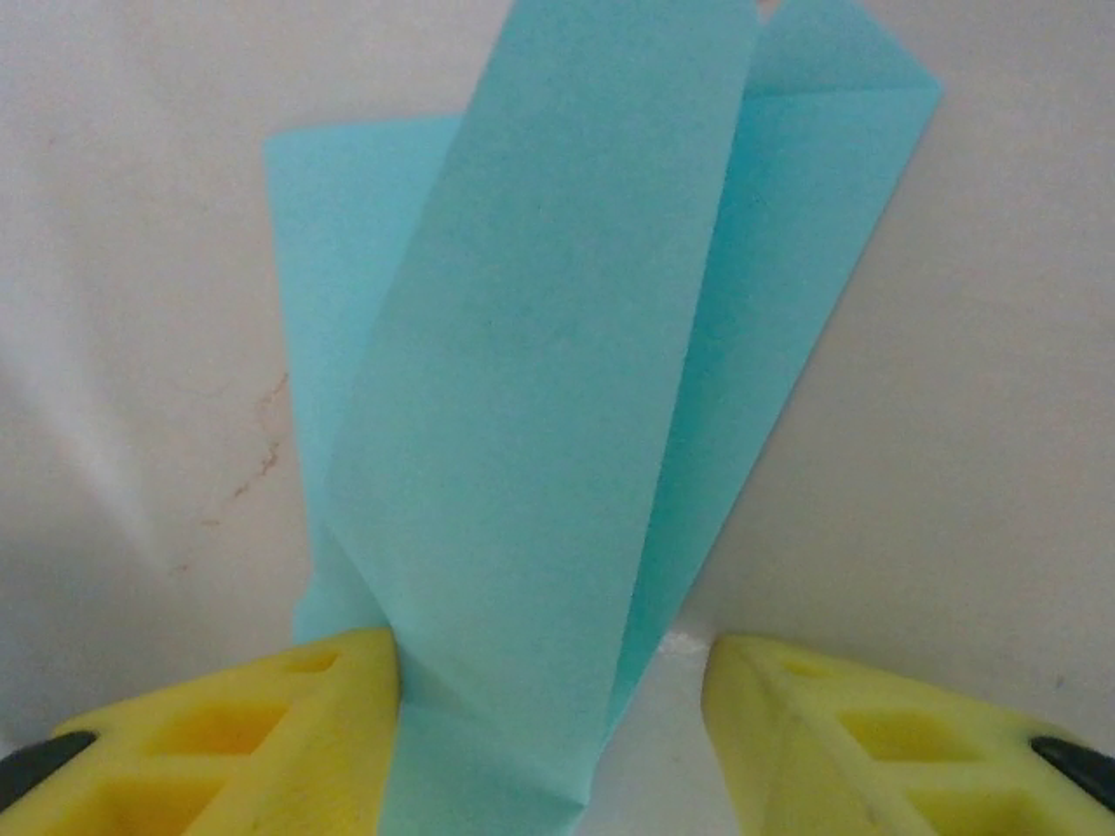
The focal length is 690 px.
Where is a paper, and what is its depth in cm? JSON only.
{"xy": [509, 277], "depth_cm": 7.8}
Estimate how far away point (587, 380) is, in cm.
7.8
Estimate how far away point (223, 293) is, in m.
0.099
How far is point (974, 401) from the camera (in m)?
0.072
